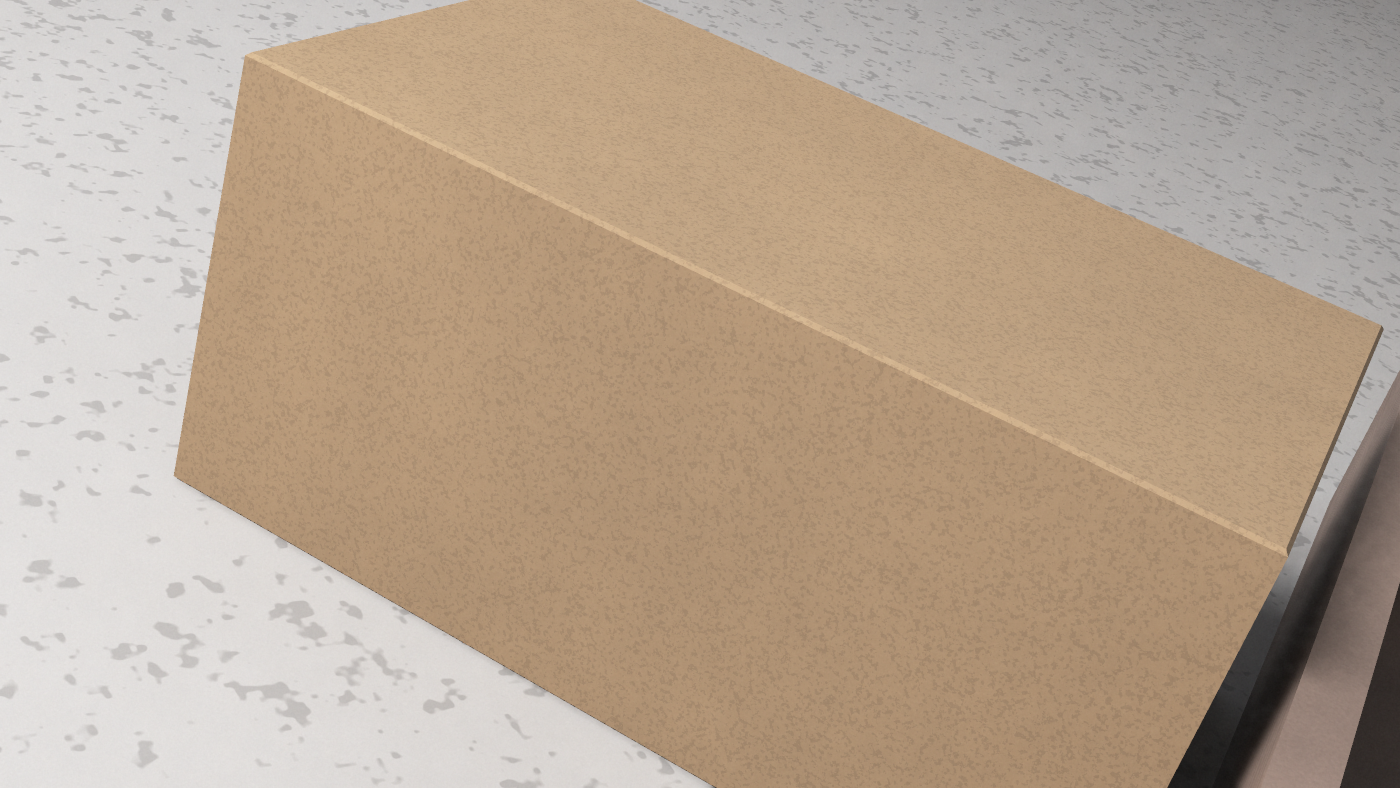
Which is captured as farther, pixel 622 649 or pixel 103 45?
pixel 103 45

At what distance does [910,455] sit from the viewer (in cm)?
30.5

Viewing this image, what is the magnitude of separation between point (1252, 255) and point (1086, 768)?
0.452 m

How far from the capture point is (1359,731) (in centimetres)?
42.4

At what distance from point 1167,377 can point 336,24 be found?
411 millimetres

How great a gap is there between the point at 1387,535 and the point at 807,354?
5.01 inches

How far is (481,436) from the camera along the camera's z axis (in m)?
0.344

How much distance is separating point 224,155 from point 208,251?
6.4 centimetres

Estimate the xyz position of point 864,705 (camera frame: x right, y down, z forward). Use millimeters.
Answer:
(30, 56, 325)

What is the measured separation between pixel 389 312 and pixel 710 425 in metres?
0.069

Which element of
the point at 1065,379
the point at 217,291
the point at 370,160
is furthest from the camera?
the point at 217,291

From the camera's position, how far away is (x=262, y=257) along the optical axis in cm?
35.4

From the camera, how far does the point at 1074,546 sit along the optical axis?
0.297m

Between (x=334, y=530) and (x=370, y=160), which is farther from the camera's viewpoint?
(x=334, y=530)

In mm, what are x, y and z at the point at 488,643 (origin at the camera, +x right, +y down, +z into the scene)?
(-42, 50, 360)

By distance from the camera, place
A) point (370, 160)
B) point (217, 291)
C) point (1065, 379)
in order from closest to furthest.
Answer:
point (1065, 379) → point (370, 160) → point (217, 291)

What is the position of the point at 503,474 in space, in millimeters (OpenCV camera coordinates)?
(-37, 15, 344)

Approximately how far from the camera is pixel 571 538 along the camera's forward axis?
34.2cm

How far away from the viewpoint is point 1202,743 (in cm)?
40.7

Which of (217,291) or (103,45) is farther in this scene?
(103,45)

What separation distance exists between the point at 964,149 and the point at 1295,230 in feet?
1.315

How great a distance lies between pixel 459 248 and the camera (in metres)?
0.332

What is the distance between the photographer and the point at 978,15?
930 millimetres
